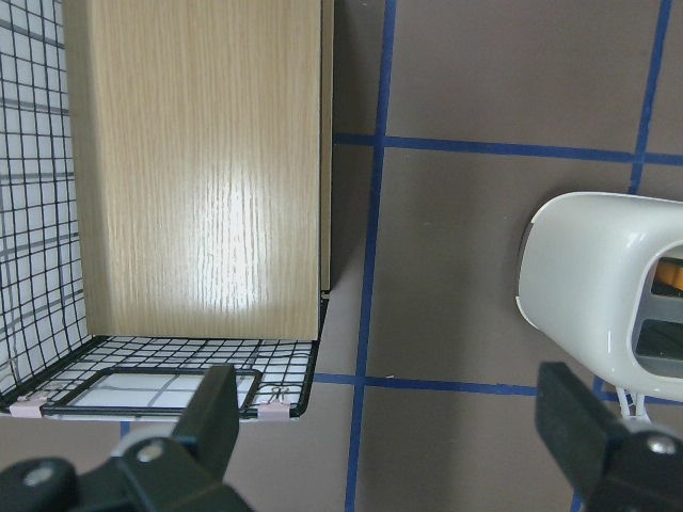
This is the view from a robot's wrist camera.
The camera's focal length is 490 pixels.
From the camera, how far is pixel (580, 364) (inches)? Roughly is fine. Digits only.
=> 19
Along the viewing direction, how far away is pixel (423, 164) (inches)? Roughly is fine. Digits only.
=> 18
Find the distance between pixel (582, 446) and pixel (580, 364). (in inches) Roughly is fine. Digits only.
=> 16
how far away is pixel (613, 491) from the camera in this shot
(in inches) Roughly is fine. Digits only.
=> 4
Tell me if pixel (137, 283) is nearer to the camera than 8 inches. Answer yes or no.
=> No
Estimate, in the real 3D scene, the distance from pixel (137, 283) to pixel (288, 60). (in inches) Roughly is fine. Digits only.
=> 8
Which one is deeper in the image, pixel (582, 446) or pixel (288, 60)?
=> pixel (288, 60)
Give the depth of pixel (247, 449) relative to the camera. (in inches) Roughly is fine. Digits only.
=> 20
